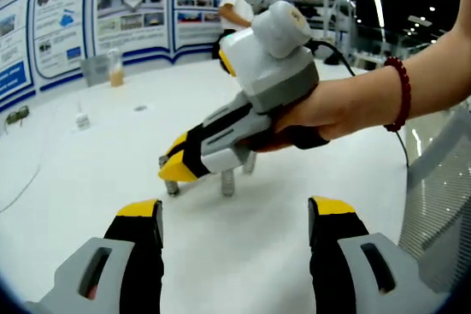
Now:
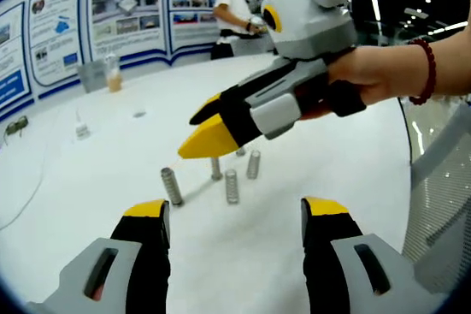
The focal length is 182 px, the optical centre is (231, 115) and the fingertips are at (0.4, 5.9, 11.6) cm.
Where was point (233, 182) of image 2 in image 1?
[229, 175]
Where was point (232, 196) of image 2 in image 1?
[228, 189]
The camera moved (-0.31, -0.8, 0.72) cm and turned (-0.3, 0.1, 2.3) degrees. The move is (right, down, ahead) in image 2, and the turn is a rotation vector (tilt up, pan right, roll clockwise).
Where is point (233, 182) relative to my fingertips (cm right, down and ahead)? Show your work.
In image 1: (229, 175)
Lens distortion: small
With the camera's turn undone = (229, 175) rotated by (0.3, -0.1, -2.3) degrees = (231, 174)
Shift in y = 174 - 182 = -8 px, too small to triangulate
Estimated depth ~ 22.9 cm
Right of the camera ~ 0.3 cm
Down from the camera ~ 8.9 cm
From the fingertips = (right, down, depth) - fingertips = (0.3, 8.9, 22.9) - (0.4, 5.9, 11.6) = (-0.1, 3.0, 11.3) cm
Between the fingers? no
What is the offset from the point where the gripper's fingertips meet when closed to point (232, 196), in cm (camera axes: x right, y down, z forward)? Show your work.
In image 1: (228, 189)
Lens distortion: small
With the camera's turn undone = (228, 189) rotated by (0.3, -0.1, -2.3) degrees = (231, 188)
Shift in y = 188 - 196 = -8 px, too small to triangulate
Estimated depth ~ 20.8 cm
Right of the camera ~ 0.2 cm
Down from the camera ~ 10.0 cm
From the fingertips = (right, down, depth) - fingertips = (0.2, 10.0, 20.8) - (0.4, 5.9, 11.6) = (-0.2, 4.1, 9.2) cm
Between the fingers? no
